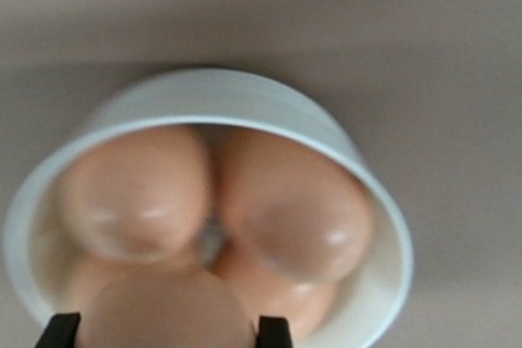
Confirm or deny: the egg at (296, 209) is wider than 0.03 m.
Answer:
yes
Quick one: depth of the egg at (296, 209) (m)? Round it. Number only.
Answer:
0.17
